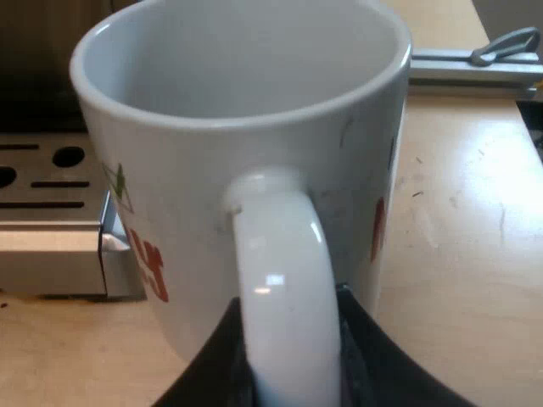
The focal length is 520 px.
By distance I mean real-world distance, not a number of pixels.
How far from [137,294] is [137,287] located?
0.066 ft

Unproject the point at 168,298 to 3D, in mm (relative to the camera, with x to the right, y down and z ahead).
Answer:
(-31, 24, 147)

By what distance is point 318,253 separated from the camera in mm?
93

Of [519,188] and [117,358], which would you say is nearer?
[117,358]

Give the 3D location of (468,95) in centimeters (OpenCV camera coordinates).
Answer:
(17.2, -10.7, 47.4)

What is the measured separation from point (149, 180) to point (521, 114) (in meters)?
0.444

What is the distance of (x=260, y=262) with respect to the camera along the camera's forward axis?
0.088 metres

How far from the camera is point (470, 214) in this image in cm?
38.9

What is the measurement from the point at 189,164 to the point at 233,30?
73mm

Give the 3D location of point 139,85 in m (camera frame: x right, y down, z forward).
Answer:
(-0.041, -0.038, 0.154)

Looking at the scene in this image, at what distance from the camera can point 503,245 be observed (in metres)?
0.371

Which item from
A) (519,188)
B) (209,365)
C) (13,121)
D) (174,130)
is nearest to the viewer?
(209,365)

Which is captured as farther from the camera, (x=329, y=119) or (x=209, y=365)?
(x=329, y=119)

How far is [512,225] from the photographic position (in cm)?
38.4

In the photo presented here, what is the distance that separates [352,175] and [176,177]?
0.139ft

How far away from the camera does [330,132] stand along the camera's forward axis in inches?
4.37

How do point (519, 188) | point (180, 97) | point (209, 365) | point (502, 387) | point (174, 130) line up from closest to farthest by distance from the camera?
point (209, 365) → point (174, 130) → point (180, 97) → point (502, 387) → point (519, 188)

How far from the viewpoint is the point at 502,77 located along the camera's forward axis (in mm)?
460

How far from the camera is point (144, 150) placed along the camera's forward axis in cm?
10.8

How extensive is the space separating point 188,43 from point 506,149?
1.149 ft

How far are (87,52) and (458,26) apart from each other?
50.5cm

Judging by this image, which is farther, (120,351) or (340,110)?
(120,351)

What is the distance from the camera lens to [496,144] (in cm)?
43.8
